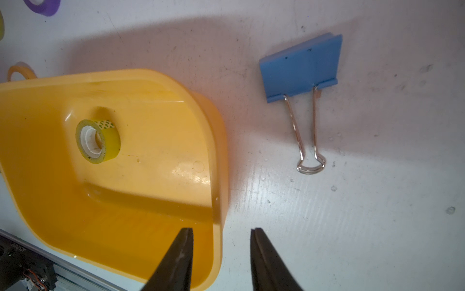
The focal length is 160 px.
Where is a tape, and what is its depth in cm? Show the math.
Pixel: (91, 131)
Endpoints: (76, 141), (120, 141)
Size in pixels = 120 − 76 = 44 px
Actual size ≈ 5.1 cm
Distance = focal length × actual size ÷ size in pixels = 160 × 5.1 ÷ 44 = 18.5 cm
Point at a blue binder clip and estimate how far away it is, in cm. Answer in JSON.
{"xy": [301, 70], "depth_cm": 11.5}
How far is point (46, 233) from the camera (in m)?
0.189
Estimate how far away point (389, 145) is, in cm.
12.4
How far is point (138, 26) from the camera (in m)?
0.157
